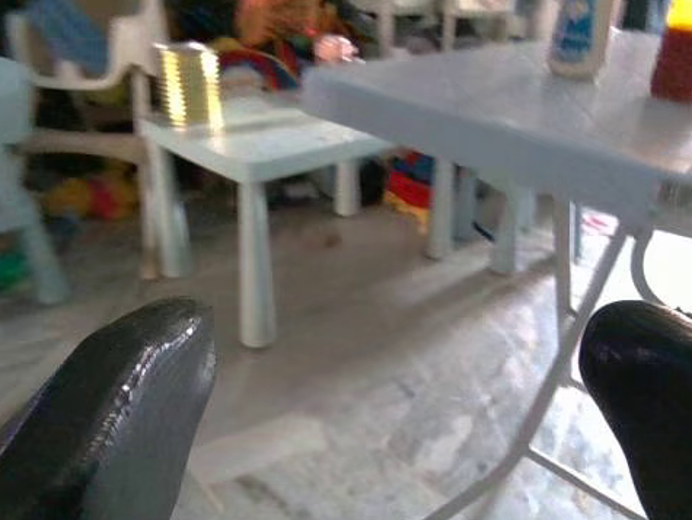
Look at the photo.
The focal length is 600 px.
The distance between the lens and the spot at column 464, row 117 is 19.6 in.
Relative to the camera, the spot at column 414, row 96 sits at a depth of 21.3 in.
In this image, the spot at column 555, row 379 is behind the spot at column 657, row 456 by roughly 33.7 in.
